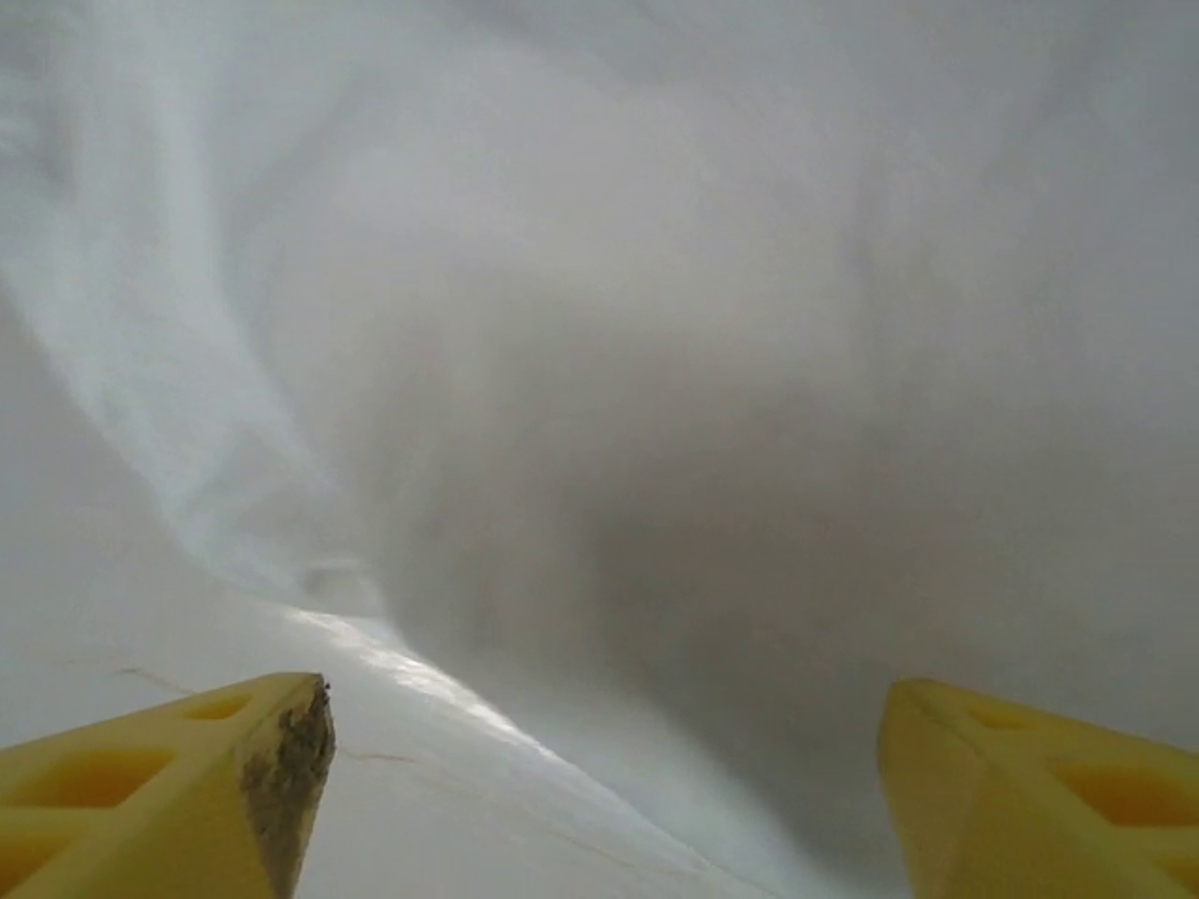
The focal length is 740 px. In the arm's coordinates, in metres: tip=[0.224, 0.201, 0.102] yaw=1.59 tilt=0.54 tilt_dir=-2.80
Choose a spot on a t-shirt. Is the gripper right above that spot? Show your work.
T-shirt: pixel (654, 375)
Going straight down, the gripper lands at: (671, 602)
Offset right in the picture ≈ -0.003 m
Offset up in the picture ≈ 0.055 m
Picture right, in the arm's axes = (cos(yaw), sin(yaw)) = (cos(1.59), sin(1.59)) = (-0.019, 1.000)
Picture up, in the arm's axes = (-sin(yaw), cos(yaw)) = (-1.000, -0.019)
Move = offset right × picture right + offset up × picture up = -0.003 × (-0.019, 1.000) + 0.055 × (-1.000, -0.019) = (-0.055, -0.004) m
Goal = tip + move = (0.224, 0.201) + (-0.055, -0.004) = (0.169, 0.197) m
Distance to move = √((-0.055)² + (-0.004)²) = 0.055 m
Lined up (within 0.02 m)? 0.055 ≥ 0.02, so no
